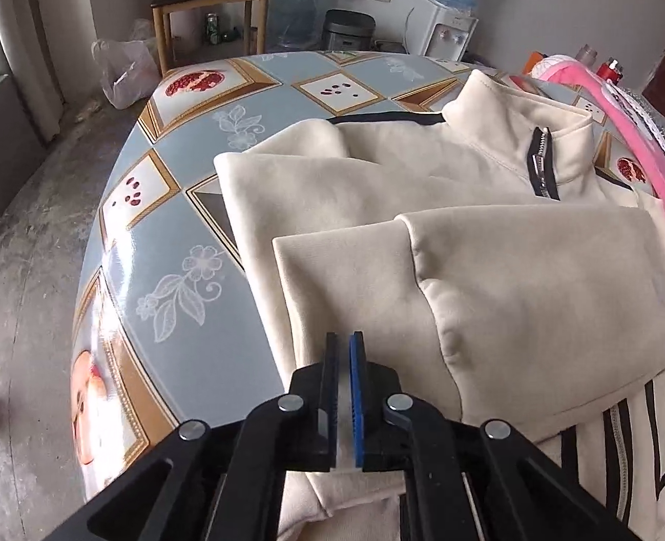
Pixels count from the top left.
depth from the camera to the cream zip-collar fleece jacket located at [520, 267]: about 179 millimetres
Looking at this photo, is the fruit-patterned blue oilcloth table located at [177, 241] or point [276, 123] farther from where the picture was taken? point [276, 123]
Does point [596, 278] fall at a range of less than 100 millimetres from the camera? no
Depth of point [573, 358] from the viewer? about 148 millimetres
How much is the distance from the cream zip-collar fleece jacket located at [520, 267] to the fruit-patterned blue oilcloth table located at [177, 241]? about 215 millimetres
